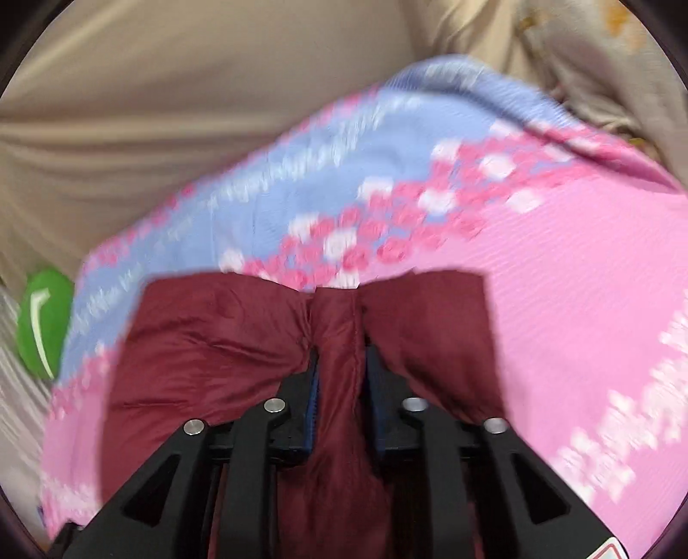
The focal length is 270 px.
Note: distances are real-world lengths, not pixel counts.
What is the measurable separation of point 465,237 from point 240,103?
0.432 meters

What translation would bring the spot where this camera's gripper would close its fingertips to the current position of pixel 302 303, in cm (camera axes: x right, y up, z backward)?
(-2.8, 2.8, -3.2)

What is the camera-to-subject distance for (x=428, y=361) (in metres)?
0.113

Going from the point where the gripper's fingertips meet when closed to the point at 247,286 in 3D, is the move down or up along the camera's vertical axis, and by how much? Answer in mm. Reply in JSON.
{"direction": "up", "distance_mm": 38}

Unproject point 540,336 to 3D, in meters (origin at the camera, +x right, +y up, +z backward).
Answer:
(0.126, -0.031, -0.137)

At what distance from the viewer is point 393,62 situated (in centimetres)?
35.7

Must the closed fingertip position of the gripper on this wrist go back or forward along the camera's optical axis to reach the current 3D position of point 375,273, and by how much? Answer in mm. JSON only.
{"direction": "forward", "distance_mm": 97}

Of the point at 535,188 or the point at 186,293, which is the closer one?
the point at 186,293

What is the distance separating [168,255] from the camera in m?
0.372

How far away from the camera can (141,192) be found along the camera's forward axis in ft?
1.379

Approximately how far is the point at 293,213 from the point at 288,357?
0.223m

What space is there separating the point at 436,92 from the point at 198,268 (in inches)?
17.39

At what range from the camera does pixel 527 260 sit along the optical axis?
0.567 feet

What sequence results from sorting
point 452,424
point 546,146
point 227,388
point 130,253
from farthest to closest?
point 130,253 > point 546,146 > point 227,388 > point 452,424

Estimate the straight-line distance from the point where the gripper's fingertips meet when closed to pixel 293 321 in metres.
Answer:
0.044

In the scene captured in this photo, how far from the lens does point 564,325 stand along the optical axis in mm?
132

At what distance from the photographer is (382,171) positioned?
0.969 ft

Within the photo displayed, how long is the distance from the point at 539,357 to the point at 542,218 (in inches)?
5.29

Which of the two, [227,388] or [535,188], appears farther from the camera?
[535,188]

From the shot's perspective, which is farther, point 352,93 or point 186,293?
point 352,93

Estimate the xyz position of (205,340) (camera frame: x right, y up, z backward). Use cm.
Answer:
(-8.5, -3.1, -14.4)

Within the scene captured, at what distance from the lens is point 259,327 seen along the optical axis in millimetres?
150

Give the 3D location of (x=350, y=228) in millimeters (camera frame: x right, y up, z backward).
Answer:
(5, 63, -269)

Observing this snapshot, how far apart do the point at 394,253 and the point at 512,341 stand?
0.125 metres

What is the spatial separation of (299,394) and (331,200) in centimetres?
26.1

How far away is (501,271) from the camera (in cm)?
17.8

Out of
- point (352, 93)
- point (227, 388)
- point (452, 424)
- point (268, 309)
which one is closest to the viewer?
point (452, 424)
